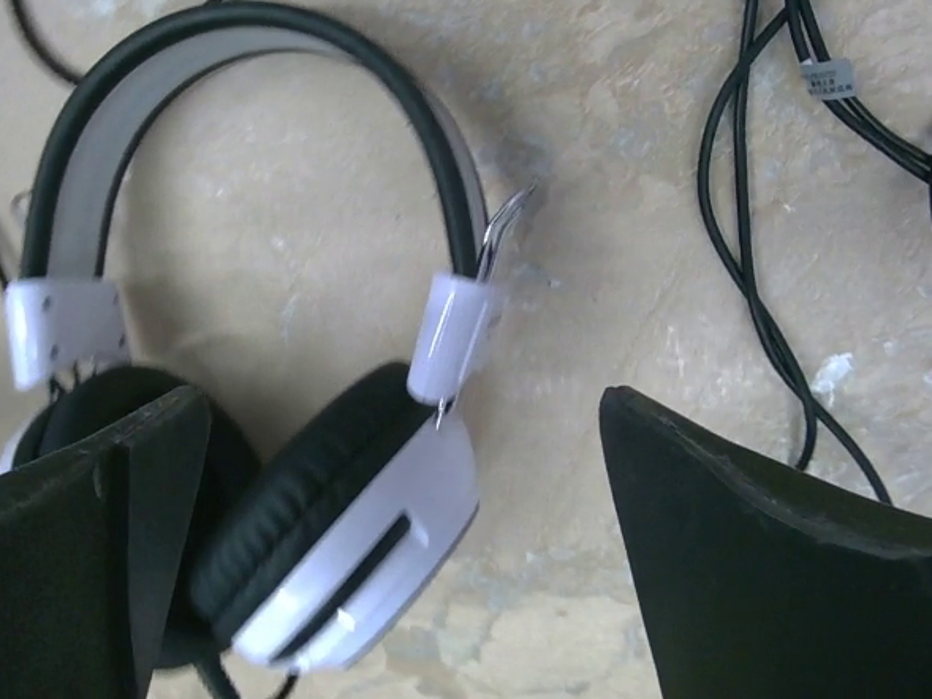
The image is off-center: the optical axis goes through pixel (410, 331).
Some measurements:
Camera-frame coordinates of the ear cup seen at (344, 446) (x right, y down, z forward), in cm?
(-1.7, 3.0, 18.0)
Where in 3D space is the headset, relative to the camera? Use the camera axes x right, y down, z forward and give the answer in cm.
(-2.1, 5.1, 17.3)
